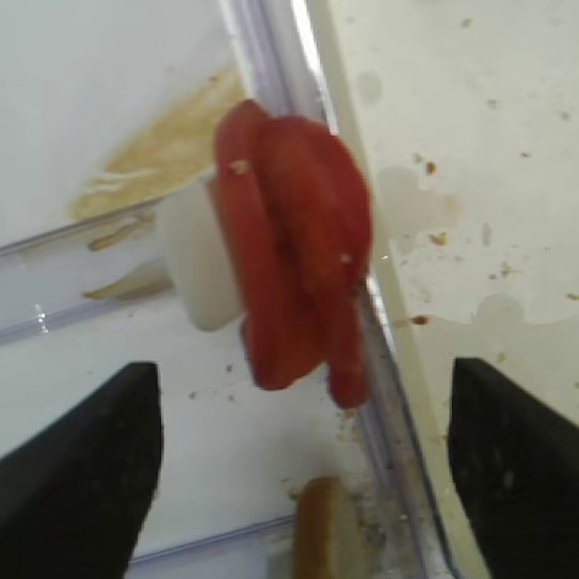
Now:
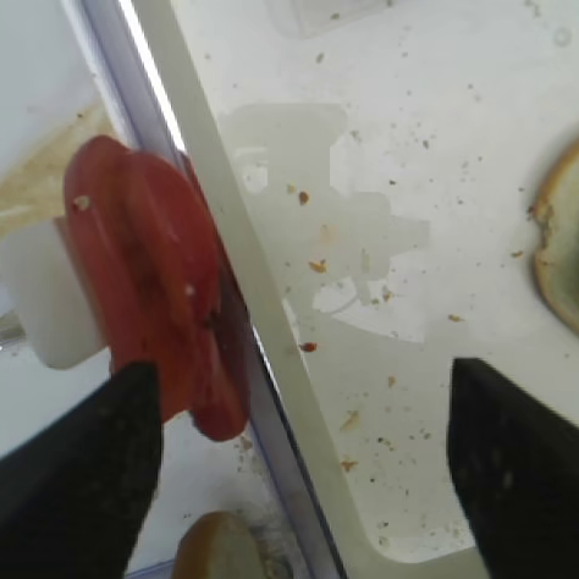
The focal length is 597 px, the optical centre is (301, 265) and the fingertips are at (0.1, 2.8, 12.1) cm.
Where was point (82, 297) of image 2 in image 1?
[226, 261]
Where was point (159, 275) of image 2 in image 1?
[296, 242]
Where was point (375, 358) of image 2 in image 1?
[486, 333]
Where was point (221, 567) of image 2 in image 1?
[338, 529]
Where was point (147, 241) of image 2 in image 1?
[292, 207]
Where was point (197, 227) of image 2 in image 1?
[358, 194]
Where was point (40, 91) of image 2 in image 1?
[176, 52]
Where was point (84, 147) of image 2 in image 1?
[235, 110]
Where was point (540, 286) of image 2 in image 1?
out of view
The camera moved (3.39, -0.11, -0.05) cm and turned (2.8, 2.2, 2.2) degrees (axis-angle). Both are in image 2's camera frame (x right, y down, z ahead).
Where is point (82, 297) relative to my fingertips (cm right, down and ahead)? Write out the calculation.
In image 1: (226, 261)
Lens distortion: small
Without the rotation = (226, 261) rotated by (-2.8, -2.2, -2.2) degrees = (203, 294)
Disparity in x = 203 - 82 = 121 px
Pixels from centre = 203 - 301 = -98 px
Depth = (focal length * move right - pixels from centre * move ahead) / disparity = (597 * 3.39 - (-98) * (-0.05)) / 121 = (2023.83 - 4.9) / 121 = 2018.93 / 121 = 16.7 cm
Right of the camera = (x - centre x) * depth / focal length = (82 - 301) * 16.7 / 597 = -6.1 cm
Down from the camera = (y - centre y) * depth / focal length = (297 - 265) * 16.7 / 597 = 0.9 cm
Offset = (right, down, depth) - fingertips = (-6.1, 0.9, 16.7) - (0.1, 2.8, 12.1) = (-6.2, -1.9, 4.6) cm
Would the fingertips close on that exact spot? no
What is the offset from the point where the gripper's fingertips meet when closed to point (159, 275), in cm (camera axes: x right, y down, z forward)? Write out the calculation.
In image 1: (296, 242)
Lens distortion: small
Without the rotation = (296, 242) rotated by (-2.8, -2.2, -2.2) degrees = (273, 272)
Disparity in x = 273 - 159 = 114 px
Pixels from centre = 273 - 301 = -28 px
Depth = (focal length * move right - pixels from centre * move ahead) / disparity = (597 * 3.39 - (-28) * (-0.05)) / 114 = (2023.83 - 1.4) / 114 = 2022.43 / 114 = 17.7 cm
Right of the camera = (x - centre x) * depth / focal length = (159 - 301) * 17.7 / 597 = -4.2 cm
Down from the camera = (y - centre y) * depth / focal length = (275 - 265) * 17.7 / 597 = 0.3 cm
Offset = (right, down, depth) - fingertips = (-4.2, 0.3, 17.7) - (0.1, 2.8, 12.1) = (-4.3, -2.5, 5.6) cm
Would the fingertips close on that exact spot? no
